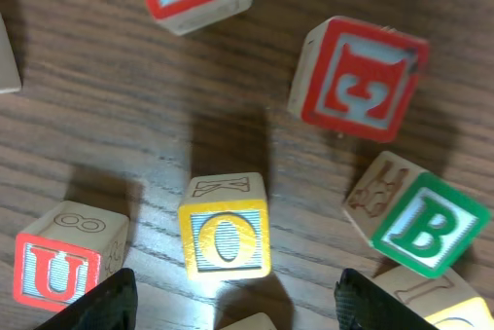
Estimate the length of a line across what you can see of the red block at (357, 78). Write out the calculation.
Real size ≈ 3.0 cm
Edges: (342, 131), (373, 24)
Apparent size = sqrt((373 - 342)^2 + (131 - 24)^2) = 111 px
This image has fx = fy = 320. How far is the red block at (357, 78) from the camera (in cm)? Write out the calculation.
Depth = focal length * real size / apparent size = 320 * 3.0 / 111 = 8.6 cm
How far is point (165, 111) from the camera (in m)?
0.12
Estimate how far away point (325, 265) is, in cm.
14.2
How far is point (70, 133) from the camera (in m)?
0.13
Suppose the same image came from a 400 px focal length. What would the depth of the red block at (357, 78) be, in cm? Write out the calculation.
Depth = focal length * real size / apparent size = 400 * 3.0 / 111 = 10.8 cm
